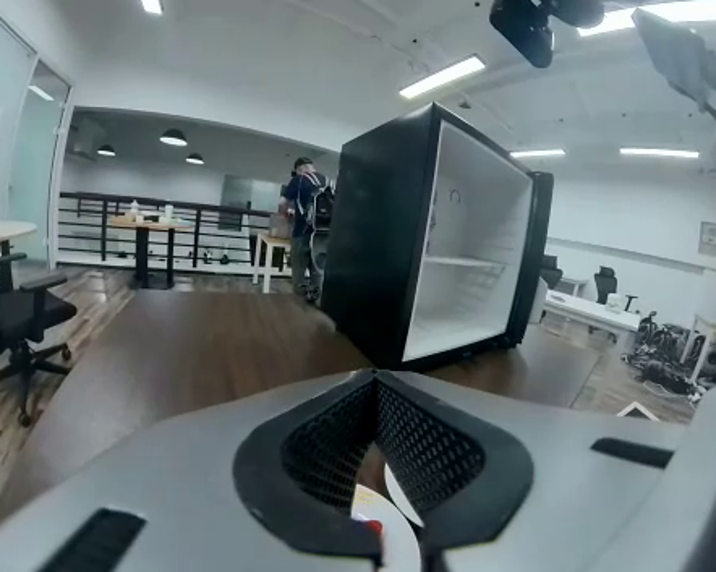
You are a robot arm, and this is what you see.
Measured point to point, pixel [310, 436] and the fridge located at [443, 239] are 70.1 cm apart.
Pixel [527, 321] is at a depth of 59.7 cm.
Along the camera's viewing axis, the fridge located at [443, 239] is 69.5 cm out.
Pixel [358, 60] is at a depth of 276.4 cm.
The depth of pixel [208, 300] is 67.5 cm.
Pixel [506, 368] lies at roughly 52.5 cm from the camera.
